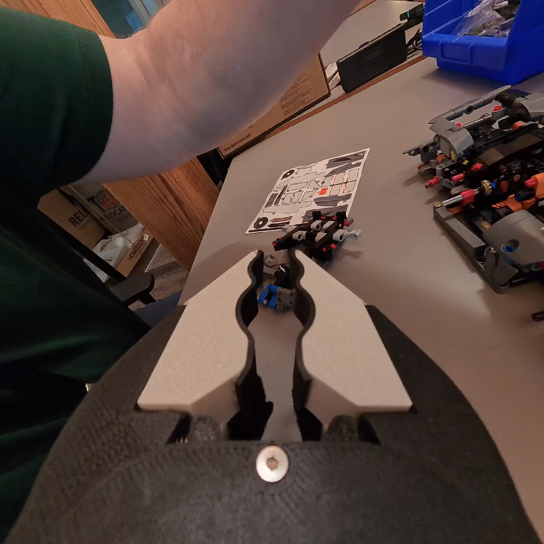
Question: If I'm looking through this camera, how far away is the point at x=377, y=235?
[A] 26.9 centimeters
[B] 13.6 centimeters
Answer: [A] 26.9 centimeters

Question: In this picture, how far from the camera is the grey table near x=389, y=304?
[A] 43.6 centimeters
[B] 21.2 centimeters
Answer: [B] 21.2 centimeters

Question: how far is it the sticker sheet near x=312, y=190 to the grey table near x=389, y=304
[A] 39.9 centimeters
[B] 13.1 centimeters
[C] 22.8 centimeters
Answer: [C] 22.8 centimeters

Question: Where along the depth axis is the sticker sheet near x=312, y=190, counting from the camera?
[A] 38.7 centimeters
[B] 25.5 centimeters
Answer: [A] 38.7 centimeters

